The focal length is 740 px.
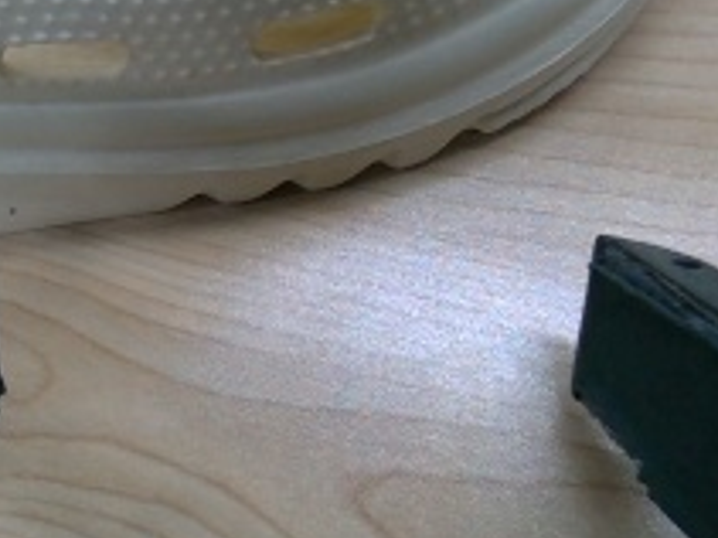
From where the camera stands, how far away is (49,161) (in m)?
0.111

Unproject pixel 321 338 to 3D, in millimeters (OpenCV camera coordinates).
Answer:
(-6, 11, 123)

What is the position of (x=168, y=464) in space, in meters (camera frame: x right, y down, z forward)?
(-0.030, 0.031, 0.116)

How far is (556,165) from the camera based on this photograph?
0.132m

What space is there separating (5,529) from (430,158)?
0.095m

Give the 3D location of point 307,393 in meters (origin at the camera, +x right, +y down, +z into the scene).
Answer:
(-0.008, 0.020, 0.120)

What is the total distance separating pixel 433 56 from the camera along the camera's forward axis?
0.368ft

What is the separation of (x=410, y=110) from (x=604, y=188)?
0.036 metres

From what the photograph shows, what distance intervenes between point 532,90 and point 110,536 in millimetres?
98

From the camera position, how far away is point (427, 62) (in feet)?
0.370

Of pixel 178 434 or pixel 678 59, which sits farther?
pixel 678 59

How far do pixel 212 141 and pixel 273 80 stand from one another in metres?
0.014

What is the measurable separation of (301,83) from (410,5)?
19 millimetres

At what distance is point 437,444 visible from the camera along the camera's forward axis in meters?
0.116

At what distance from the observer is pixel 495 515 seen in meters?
0.112

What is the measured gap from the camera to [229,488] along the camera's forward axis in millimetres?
115

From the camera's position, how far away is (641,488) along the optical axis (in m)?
0.113

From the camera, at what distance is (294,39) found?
0.340ft

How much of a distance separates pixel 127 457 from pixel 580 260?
0.259ft

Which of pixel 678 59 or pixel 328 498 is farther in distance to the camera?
pixel 678 59
